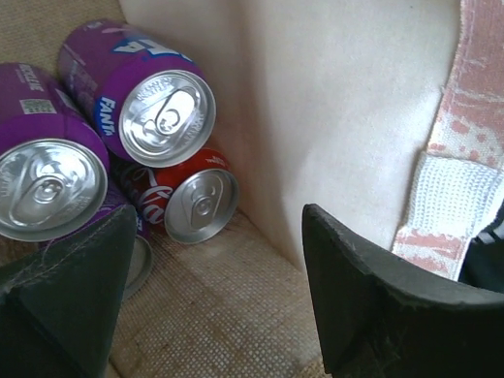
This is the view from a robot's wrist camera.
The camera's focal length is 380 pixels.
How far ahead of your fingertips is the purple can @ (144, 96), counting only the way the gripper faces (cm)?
Approx. 6.0 cm.
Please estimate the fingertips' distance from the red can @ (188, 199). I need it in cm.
Approx. 7.9 cm.
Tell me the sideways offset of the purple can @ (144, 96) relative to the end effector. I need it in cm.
3.7 cm to the left.
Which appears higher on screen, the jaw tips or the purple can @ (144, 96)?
The purple can @ (144, 96).
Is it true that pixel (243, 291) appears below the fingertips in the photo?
Yes.
